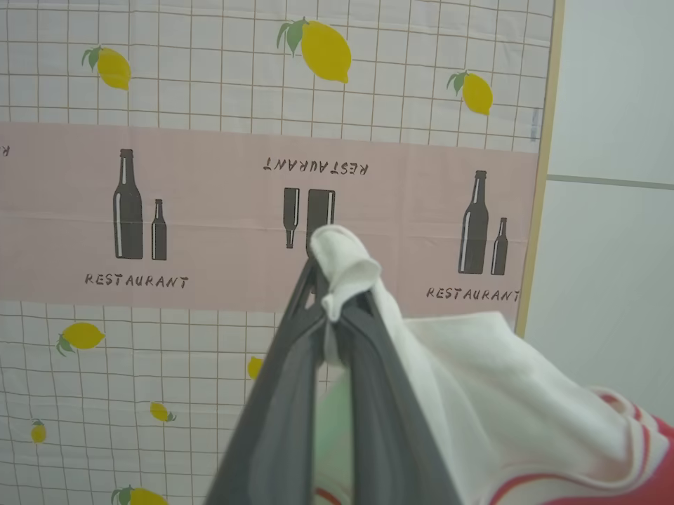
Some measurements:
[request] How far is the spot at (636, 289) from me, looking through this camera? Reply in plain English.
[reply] Depth: 83.8 cm.
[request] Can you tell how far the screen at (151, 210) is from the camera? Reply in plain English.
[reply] Somewhere near 55.0 cm.
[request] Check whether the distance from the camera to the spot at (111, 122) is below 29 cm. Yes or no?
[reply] no
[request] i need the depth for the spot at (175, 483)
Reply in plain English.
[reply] I'd say 64.4 cm.
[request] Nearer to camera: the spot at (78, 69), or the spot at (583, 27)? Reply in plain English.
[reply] The spot at (78, 69) is the nearer one.
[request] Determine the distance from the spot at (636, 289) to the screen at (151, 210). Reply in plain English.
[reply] roughly 108.5 cm
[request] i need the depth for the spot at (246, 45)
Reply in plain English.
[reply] Roughly 52.4 cm from the viewpoint.
